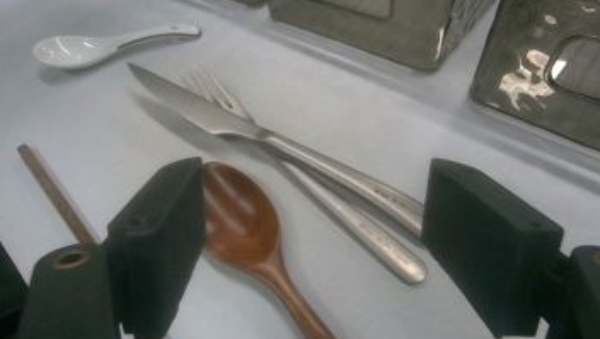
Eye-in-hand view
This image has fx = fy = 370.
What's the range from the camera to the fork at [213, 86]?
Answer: The fork at [213, 86] sits about 26.8cm away.
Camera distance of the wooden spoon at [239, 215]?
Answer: I'd estimate 18.8cm.
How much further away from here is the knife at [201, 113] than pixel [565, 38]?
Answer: Looks like 5.8cm.
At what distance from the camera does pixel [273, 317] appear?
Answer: It's about 17.2cm away.
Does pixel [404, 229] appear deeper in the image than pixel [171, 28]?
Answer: No.
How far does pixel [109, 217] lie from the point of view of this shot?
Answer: Roughly 21.3cm.
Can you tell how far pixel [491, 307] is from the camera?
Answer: It's about 7.8cm away.
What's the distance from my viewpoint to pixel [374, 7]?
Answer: The camera is 23.8cm from pixel [374, 7].
